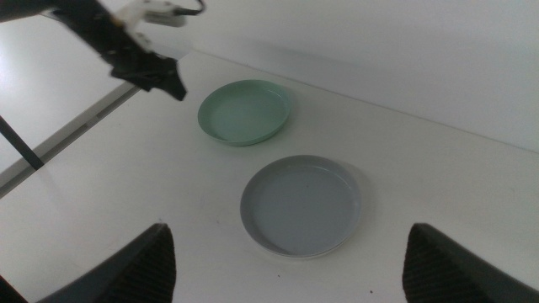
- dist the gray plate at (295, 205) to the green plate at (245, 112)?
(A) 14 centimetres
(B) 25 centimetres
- B
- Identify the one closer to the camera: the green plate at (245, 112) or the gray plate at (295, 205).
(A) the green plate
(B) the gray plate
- B
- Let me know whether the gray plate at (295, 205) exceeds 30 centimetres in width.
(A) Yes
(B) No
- B
